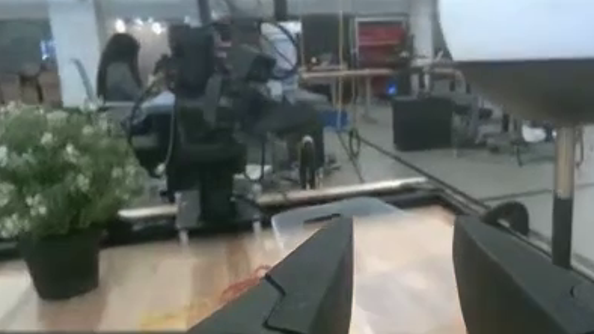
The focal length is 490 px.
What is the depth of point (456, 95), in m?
4.973
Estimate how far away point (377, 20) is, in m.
4.623
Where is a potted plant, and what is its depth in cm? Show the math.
Location: (45, 182)
Endpoints: (15, 239), (106, 119)
Apparent span = sqrt((106 - 15)**2 + (239 - 119)**2) = 151 px
Physical span ~ 15.0 cm
Distance = focal length * physical span / apparent span = 490 * 15.0 / 151 = 48.7 cm
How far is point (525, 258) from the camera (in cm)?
8.3
